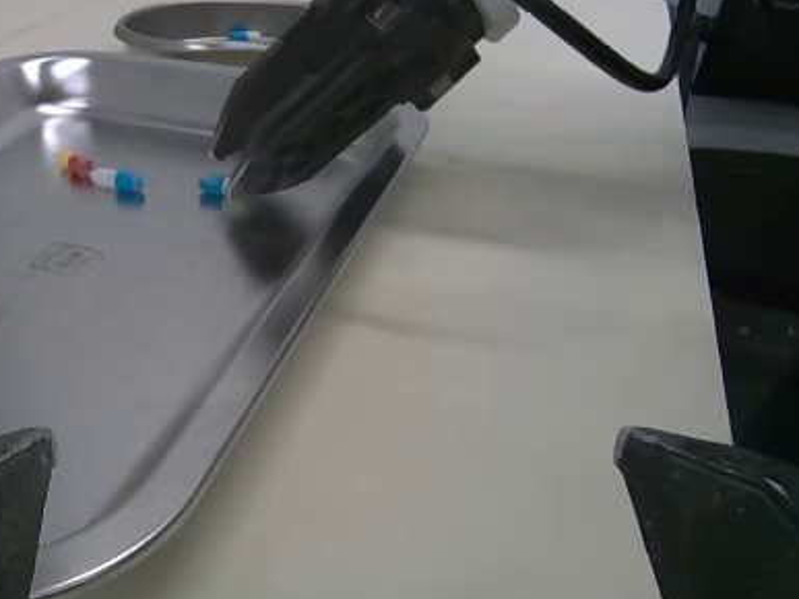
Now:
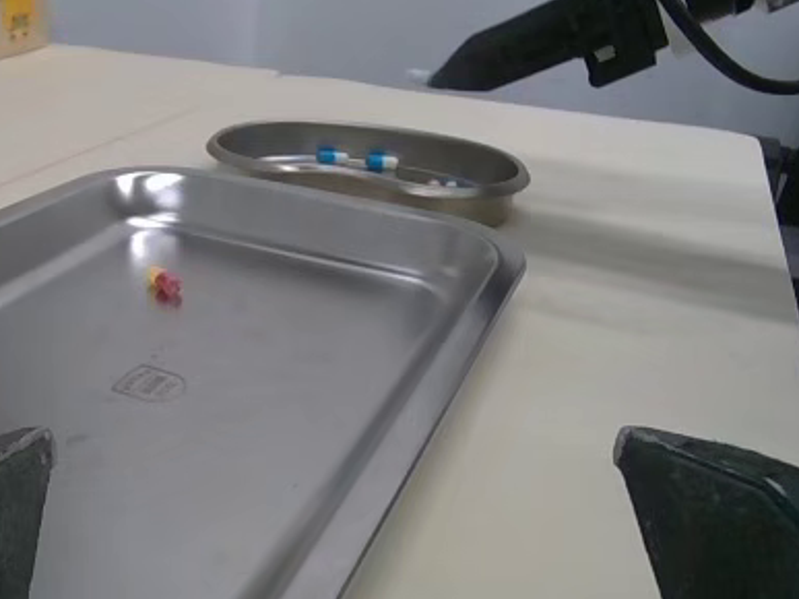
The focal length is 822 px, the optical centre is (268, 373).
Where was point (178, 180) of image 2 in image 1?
[85, 65]
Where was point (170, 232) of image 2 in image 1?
[81, 118]
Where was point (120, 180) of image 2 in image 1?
[26, 67]
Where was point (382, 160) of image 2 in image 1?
hidden
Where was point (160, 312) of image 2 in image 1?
[74, 194]
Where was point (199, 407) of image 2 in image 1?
[115, 277]
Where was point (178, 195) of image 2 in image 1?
[86, 80]
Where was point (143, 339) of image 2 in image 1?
[58, 219]
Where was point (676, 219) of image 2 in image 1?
[581, 80]
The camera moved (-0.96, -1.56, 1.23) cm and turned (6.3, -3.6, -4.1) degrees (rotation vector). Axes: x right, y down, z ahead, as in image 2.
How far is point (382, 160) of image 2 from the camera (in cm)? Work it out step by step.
In image 1: hidden, so can't triangulate
Depth by eye ≈ 50.3 cm
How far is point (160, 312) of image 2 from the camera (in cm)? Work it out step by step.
In image 1: (74, 194)
Lens distortion: small
Corrected for the turn = (74, 194) rotated by (-6.3, 3.6, 4.1) degrees = (140, 277)
Parallax in y = 277 - 312 = -35 px
Pixels from centre = 277 - 373 = -96 px
Depth = (focal length * move down - pixels from centre * move ahead) / parallax = (822 * (-1.56) - (-96) * 1.23) / (-35) = (-1282.32 - (-118.08)) / (-35) = -1164.24 / (-35) = 33.3 cm
